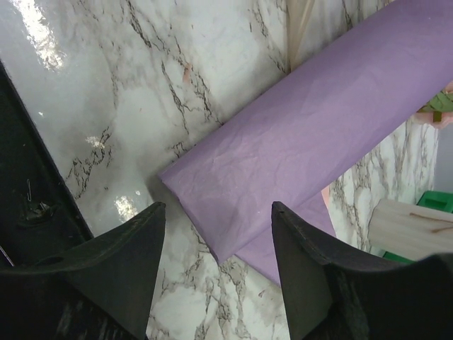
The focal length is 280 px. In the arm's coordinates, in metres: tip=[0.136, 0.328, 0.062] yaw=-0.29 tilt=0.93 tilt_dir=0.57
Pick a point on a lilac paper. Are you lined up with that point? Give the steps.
Lilac paper: at (306, 131)
Where the gripper would land if lowered straight down: (196, 200)
Gap right in the picture ≈ 0.077 m
Gap up in the picture ≈ 0.036 m
Picture right, in the arm's axes = (cos(yaw), sin(yaw)) = (cos(-0.29), sin(-0.29)) = (0.958, -0.286)
Picture up, in the arm's axes = (-sin(yaw), cos(yaw)) = (0.286, 0.958)
Move = gap right × picture right + gap up × picture up = 0.077 × (0.958, -0.286) + 0.036 × (0.286, 0.958) = (0.084, 0.012) m
Goal = tip + move = (0.136, 0.328) + (0.084, 0.012) = (0.220, 0.340) m
Distance to move = √(0.084² + 0.012²) = 0.085 m
Lined up (within 0.02 m)? 0.085 ≥ 0.02, so no
